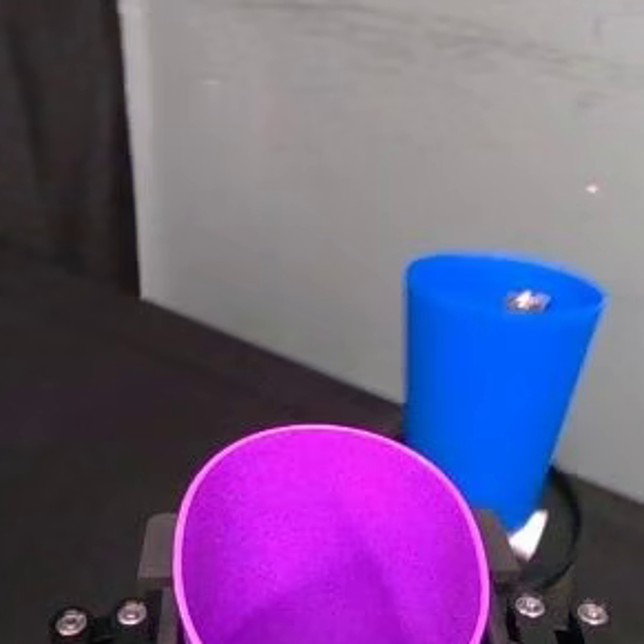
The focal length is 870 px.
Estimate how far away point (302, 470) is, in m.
0.164
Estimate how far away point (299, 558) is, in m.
0.170
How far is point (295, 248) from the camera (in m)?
0.936
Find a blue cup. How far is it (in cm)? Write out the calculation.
Location: (499, 372)
Edge pixels: (406, 375), (564, 418)
Apparent span = sqrt((564 - 406)^2 + (418 - 375)^2) = 164 px
True span: about 5.0 cm
Distance = focal length * true span / apparent span = 870 * 5.0 / 164 = 26.5 cm
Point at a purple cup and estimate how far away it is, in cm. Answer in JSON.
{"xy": [328, 583], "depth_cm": 17.1}
